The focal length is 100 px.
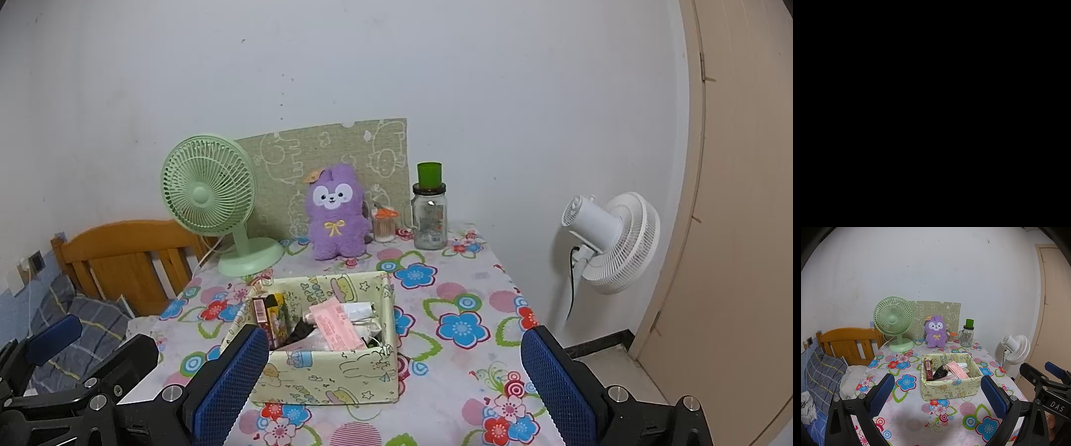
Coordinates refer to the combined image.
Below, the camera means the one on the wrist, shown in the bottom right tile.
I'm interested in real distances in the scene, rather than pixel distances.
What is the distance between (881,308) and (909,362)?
306mm

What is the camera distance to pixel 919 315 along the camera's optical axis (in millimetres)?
698

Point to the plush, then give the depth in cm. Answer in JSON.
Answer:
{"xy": [936, 334], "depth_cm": 63.9}

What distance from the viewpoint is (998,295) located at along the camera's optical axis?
684mm

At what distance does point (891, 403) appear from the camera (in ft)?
0.944

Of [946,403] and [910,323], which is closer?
[946,403]

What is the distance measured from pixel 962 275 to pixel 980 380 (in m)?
0.672

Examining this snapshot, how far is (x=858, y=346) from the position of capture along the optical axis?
0.710 meters

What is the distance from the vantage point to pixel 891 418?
23.4 centimetres

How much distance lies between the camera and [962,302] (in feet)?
2.263

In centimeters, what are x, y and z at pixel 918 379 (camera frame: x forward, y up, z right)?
(40.6, -14.3, -7.8)

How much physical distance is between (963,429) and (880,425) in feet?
0.803

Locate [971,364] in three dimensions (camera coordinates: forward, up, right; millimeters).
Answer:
(377, -75, 131)

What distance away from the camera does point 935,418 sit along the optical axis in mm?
255

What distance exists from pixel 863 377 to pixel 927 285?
655 millimetres

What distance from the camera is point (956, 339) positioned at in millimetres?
791

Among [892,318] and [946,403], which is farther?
[892,318]

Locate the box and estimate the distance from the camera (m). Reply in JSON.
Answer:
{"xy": [949, 389], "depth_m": 0.289}

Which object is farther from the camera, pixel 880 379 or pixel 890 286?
pixel 890 286
